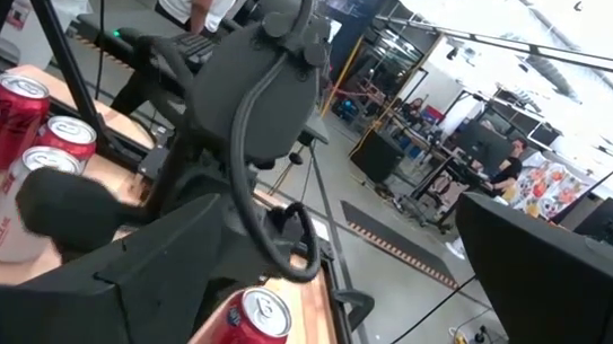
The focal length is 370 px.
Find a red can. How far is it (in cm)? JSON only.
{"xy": [255, 323], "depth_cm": 31.4}
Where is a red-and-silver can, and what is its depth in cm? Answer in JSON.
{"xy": [9, 244], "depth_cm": 38.5}
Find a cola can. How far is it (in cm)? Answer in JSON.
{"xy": [67, 134], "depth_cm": 44.1}
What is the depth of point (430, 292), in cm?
311.2
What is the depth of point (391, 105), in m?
5.260
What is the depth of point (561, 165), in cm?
478.2
